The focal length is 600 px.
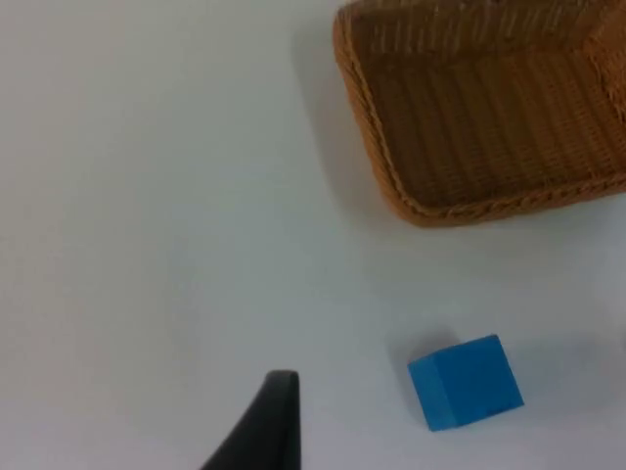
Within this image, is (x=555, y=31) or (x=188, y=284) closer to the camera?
(x=188, y=284)

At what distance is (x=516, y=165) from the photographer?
0.502 metres

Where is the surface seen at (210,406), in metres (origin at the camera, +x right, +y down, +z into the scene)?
(-0.070, 0.106, 0.397)

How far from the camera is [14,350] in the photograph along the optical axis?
0.386m

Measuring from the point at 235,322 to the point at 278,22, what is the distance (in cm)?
26.8

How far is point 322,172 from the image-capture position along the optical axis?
0.476 m

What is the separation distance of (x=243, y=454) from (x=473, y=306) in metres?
0.400

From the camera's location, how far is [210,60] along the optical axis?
1.621 feet

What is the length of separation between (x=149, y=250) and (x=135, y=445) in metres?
0.131

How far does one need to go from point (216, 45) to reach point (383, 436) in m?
0.335

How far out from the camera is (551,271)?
48.4 cm

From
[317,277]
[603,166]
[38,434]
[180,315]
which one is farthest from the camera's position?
[603,166]

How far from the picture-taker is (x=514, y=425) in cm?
43.3

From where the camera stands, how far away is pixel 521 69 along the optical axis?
1.769 feet

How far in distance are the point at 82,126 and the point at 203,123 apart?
0.089 meters

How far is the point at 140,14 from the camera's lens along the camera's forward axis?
1.629 feet

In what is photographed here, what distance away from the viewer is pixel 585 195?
0.440 meters

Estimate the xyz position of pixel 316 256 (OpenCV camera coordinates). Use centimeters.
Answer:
(0.0, 0.8, 45.0)

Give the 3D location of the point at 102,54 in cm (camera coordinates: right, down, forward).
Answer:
(-16.9, -15.0, 47.6)

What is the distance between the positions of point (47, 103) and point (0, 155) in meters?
0.053

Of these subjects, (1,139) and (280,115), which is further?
(280,115)

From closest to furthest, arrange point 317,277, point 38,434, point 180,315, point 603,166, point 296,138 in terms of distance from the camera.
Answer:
point 38,434 → point 180,315 → point 317,277 → point 296,138 → point 603,166

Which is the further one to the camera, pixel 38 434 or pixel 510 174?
pixel 510 174
